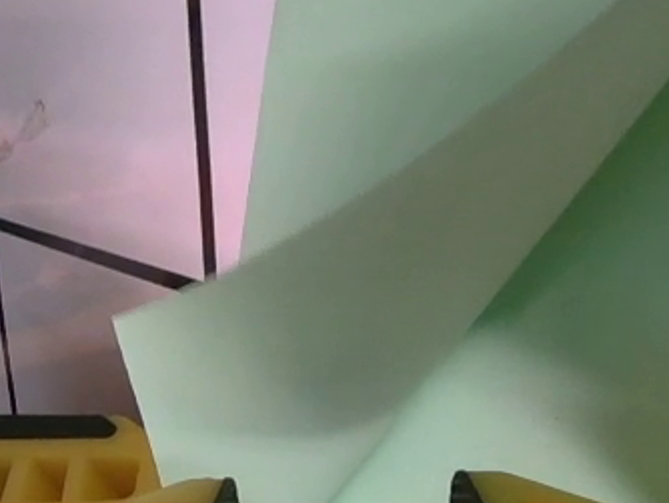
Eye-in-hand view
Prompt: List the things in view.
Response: Pale paper, pinkish surface with dark lines, yellow slotted part, yellow and black gripper tips

Prompt: Work out whether the surface at (599,329) or the surface at (9,105) is the more distant one. Tell me briefly.
Response: the surface at (9,105)

Prompt: How far does the surface at (485,209) lie from the point of view of this shot? Tell me briefly.
Response: 103 millimetres from the camera.

Prompt: depth from camera for the paper located at (589,137)
Answer in a sentence.
Response: I'd say 93 millimetres.

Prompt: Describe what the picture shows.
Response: A close-up shows pale greenish paper curling over a pinkish surface crossed by dark lines, with yellow and black gripper parts along the bottom edge.

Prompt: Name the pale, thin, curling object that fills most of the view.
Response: A sheet of paper

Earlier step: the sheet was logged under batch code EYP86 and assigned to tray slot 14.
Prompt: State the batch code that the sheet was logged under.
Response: The sheet was logged under batch code EYP86.

